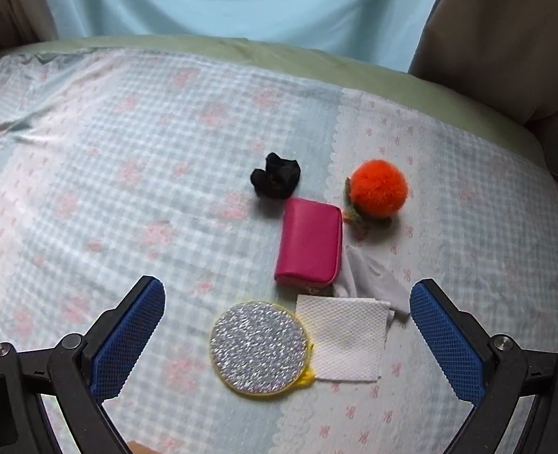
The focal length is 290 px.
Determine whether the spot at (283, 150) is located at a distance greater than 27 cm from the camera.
yes
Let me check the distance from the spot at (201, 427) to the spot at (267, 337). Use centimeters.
13 cm
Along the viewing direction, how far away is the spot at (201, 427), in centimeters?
26 cm
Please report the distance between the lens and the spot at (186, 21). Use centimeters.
64 cm
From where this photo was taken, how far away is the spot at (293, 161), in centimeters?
39 cm
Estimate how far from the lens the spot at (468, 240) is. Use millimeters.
381 mm
